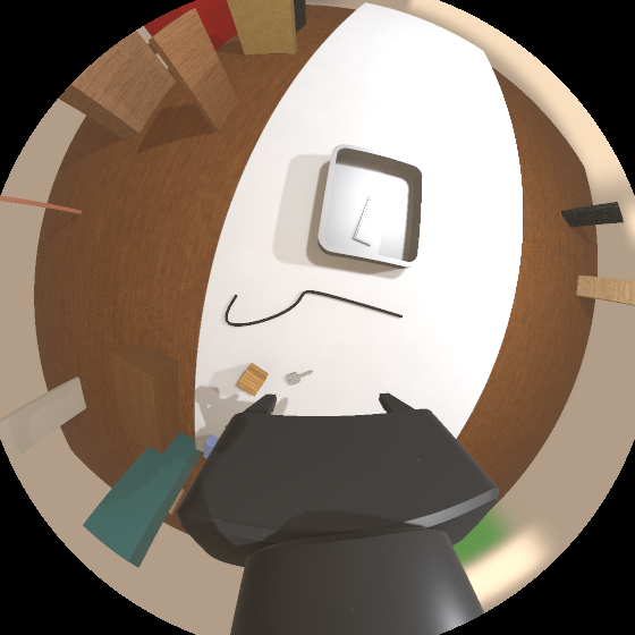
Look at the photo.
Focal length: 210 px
- the cube at 253,379 to the tray at 383,213 straight line: 0.32 metres.
- point 197,261 observed depth: 1.14 metres.
- the hex key at 361,222 depth value: 0.29 metres.
- depth at point 201,352: 0.33 metres.
- the tray at 383,213 z distance from camera: 0.29 metres.
